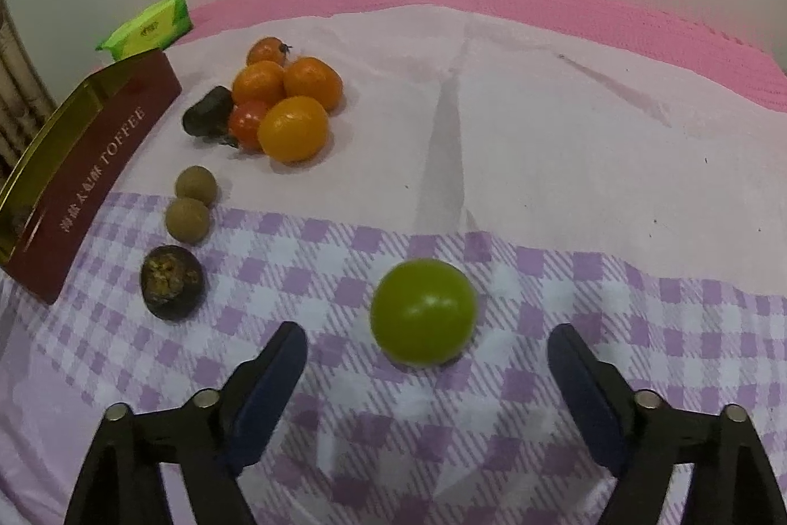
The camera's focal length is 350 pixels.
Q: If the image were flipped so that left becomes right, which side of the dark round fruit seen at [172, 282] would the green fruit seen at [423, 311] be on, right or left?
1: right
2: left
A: 2
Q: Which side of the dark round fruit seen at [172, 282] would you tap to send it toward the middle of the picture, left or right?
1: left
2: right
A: 1
